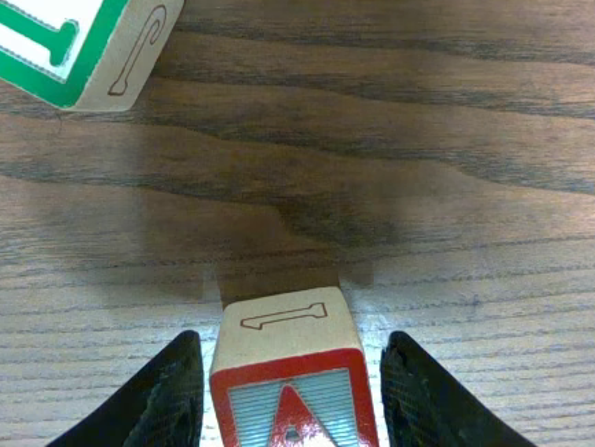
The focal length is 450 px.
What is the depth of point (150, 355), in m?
0.112
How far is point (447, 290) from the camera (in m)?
0.113
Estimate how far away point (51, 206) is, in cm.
10.4
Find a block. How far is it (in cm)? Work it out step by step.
Pixel: (290, 391)
Edges: (210, 388), (365, 363)
Span in the image = √((365 - 210)² + (388 - 363)²) = 157 px
True span ≈ 2.9 cm
Depth = focal length · true span / span in the image = 450 · 2.9 / 157 = 8.3 cm
